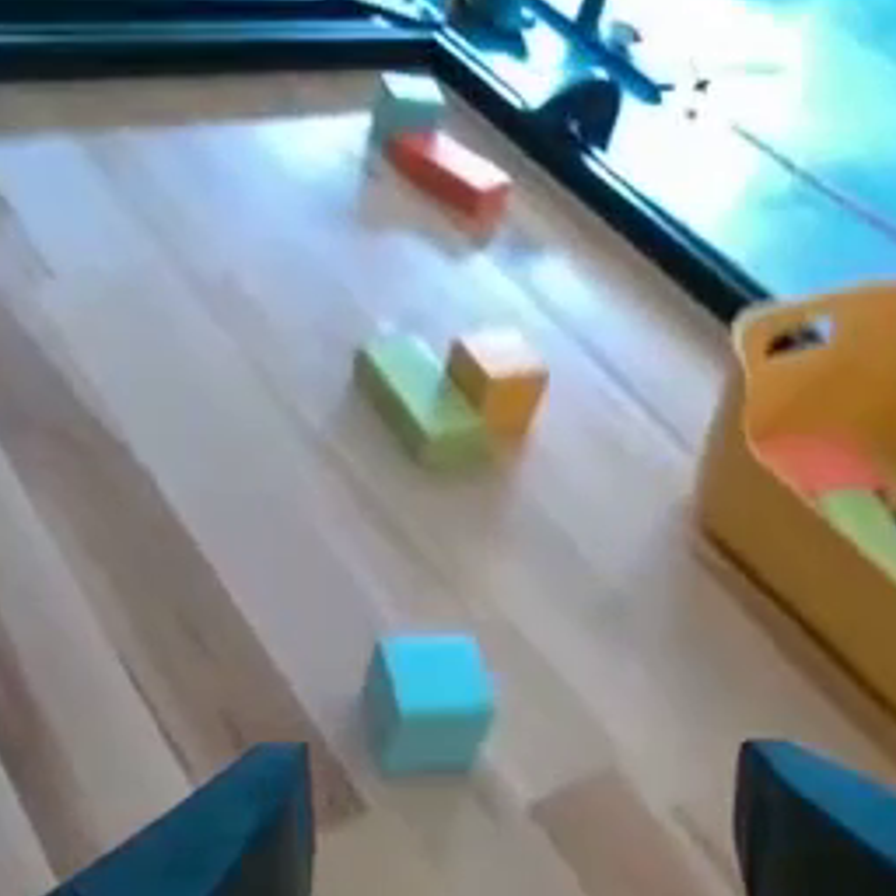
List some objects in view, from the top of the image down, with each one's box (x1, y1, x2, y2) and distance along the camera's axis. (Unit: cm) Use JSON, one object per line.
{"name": "light blue cube", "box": [371, 74, 444, 144], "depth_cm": 60.5}
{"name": "orange block", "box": [385, 130, 511, 231], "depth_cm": 58.9}
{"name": "natural wooden block", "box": [448, 329, 550, 438], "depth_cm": 44.7}
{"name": "green block", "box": [357, 332, 490, 469], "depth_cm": 45.6}
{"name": "red block", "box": [752, 434, 889, 500], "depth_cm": 46.4}
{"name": "light blue cube", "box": [364, 634, 494, 777], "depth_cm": 32.7}

